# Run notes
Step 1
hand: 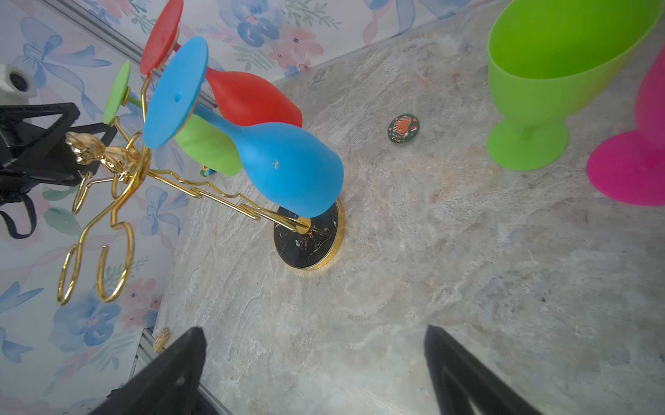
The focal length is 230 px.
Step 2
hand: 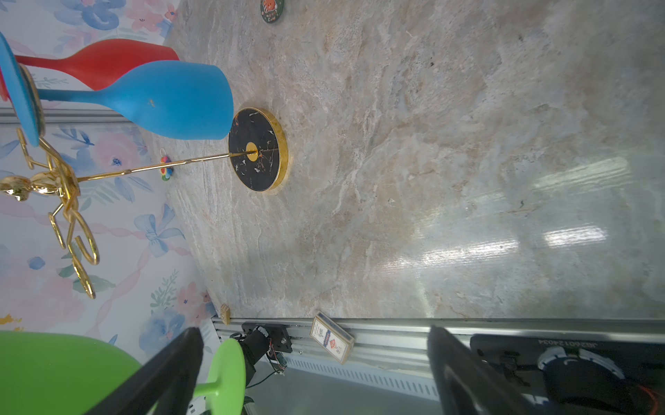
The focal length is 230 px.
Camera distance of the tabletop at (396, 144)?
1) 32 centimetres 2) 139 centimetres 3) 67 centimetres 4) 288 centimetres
1
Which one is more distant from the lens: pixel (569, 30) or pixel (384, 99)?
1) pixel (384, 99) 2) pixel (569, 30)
1
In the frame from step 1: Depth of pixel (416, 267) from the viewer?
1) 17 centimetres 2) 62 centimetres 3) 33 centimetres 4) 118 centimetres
3
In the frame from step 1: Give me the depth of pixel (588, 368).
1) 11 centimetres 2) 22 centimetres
2
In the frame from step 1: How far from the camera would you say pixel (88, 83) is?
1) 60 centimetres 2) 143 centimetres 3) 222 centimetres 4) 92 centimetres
1
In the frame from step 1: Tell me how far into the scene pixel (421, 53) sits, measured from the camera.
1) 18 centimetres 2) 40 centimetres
2
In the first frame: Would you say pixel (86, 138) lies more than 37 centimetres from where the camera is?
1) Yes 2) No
2
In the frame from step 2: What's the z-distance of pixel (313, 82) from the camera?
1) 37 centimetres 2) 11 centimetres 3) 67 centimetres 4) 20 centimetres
1
